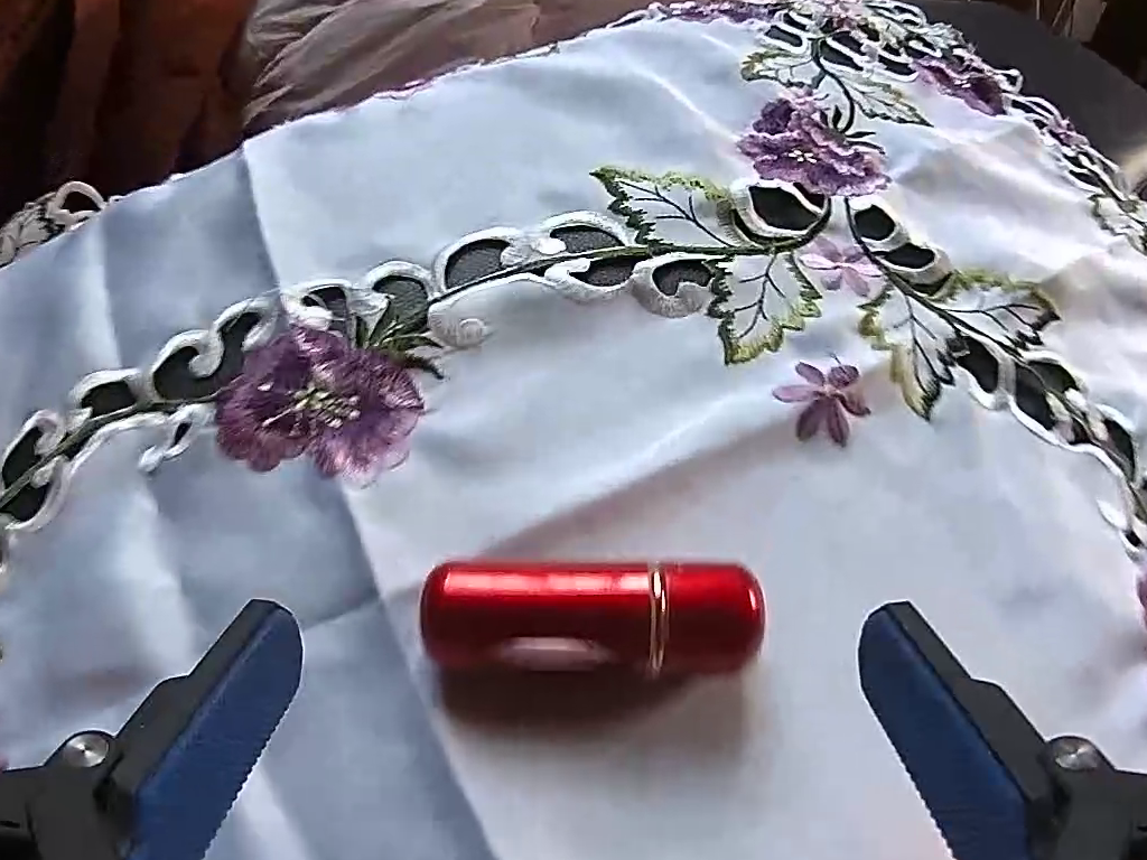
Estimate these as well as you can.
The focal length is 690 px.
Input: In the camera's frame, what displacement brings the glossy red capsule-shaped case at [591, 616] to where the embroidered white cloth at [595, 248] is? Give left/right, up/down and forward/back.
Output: 0.3 centimeters right, 9.2 centimeters up, 8.3 centimeters forward
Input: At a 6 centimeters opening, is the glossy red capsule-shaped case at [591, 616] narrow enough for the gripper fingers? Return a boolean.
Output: True
